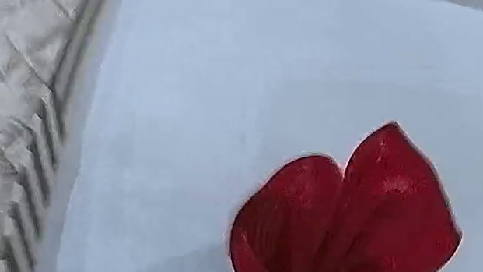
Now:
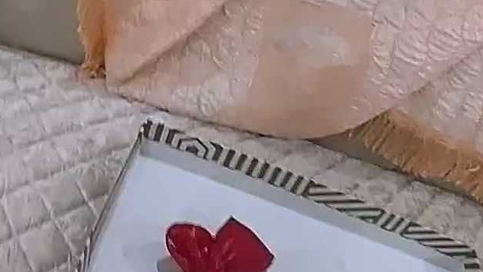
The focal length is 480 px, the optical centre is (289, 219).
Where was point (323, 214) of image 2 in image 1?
out of view
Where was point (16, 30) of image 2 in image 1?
out of view
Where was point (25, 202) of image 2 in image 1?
out of view
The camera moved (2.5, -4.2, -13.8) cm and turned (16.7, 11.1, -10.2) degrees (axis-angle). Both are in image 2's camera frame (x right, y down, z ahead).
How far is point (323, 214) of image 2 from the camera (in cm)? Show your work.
Same point in image 1: out of view, so can't triangulate
Estimated depth ≈ 42.2 cm
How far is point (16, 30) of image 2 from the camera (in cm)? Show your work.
Same point in image 1: out of view, so can't triangulate
Estimated depth ≈ 41.8 cm
